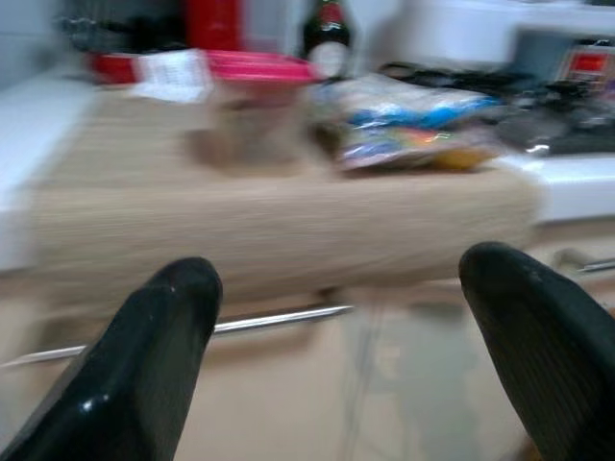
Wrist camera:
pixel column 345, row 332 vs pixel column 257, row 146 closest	Pixel column 257, row 146.
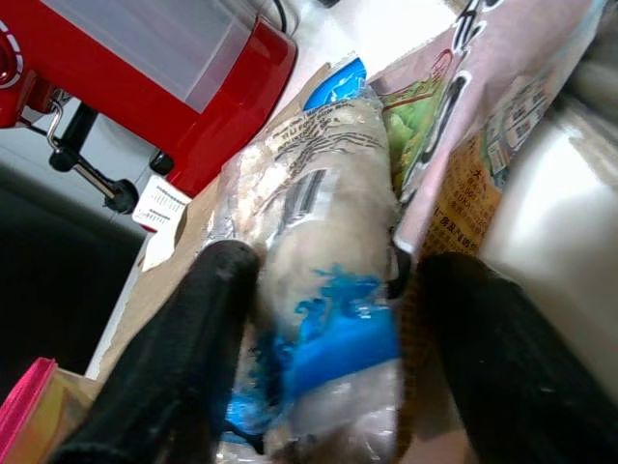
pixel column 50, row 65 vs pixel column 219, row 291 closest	Pixel column 219, row 291.
